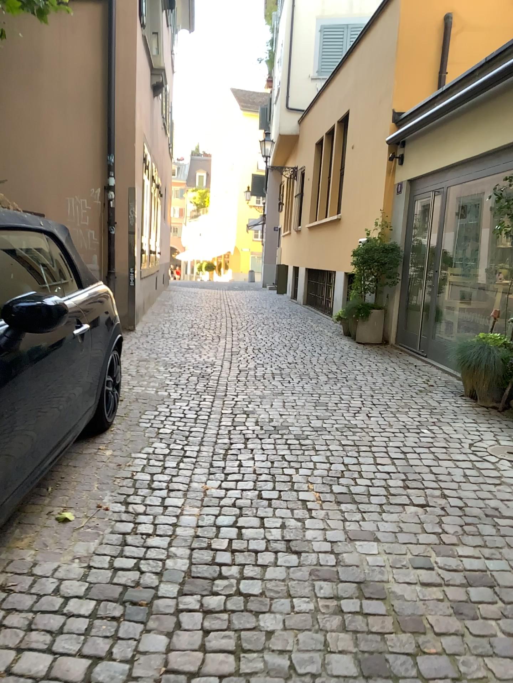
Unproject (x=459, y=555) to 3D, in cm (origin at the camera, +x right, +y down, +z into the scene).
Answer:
(88, 96, 245)

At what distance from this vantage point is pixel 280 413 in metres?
4.54

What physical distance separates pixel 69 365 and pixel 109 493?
730mm

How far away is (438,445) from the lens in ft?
12.5

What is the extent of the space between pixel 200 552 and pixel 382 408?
2644mm

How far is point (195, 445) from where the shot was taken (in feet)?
12.4

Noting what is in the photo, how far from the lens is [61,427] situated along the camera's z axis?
270 cm

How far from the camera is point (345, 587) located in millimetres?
2205

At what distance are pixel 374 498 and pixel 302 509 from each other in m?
0.41

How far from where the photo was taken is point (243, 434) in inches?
158

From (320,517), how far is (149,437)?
1.52 metres

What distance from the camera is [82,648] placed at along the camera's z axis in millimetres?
1828

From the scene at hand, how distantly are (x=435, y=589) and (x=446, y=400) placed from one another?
2986 mm

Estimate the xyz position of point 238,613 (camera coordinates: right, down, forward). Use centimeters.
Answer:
(-6, 100, 202)

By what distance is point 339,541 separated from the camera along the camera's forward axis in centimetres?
255

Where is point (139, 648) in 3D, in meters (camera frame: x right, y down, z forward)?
(-0.38, 1.02, 1.85)

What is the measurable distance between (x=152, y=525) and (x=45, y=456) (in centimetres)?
59

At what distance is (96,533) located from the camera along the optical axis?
2.54 metres
